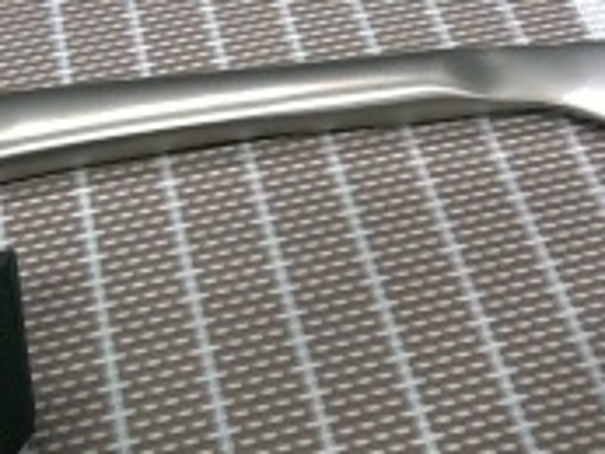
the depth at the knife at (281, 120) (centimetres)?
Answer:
11.9 centimetres
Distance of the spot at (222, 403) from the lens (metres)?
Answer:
0.101 metres
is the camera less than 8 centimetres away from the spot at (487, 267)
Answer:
no
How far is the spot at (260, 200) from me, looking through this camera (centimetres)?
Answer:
11.6 centimetres
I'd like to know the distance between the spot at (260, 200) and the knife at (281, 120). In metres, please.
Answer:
0.013 metres
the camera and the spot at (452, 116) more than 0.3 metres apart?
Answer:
no
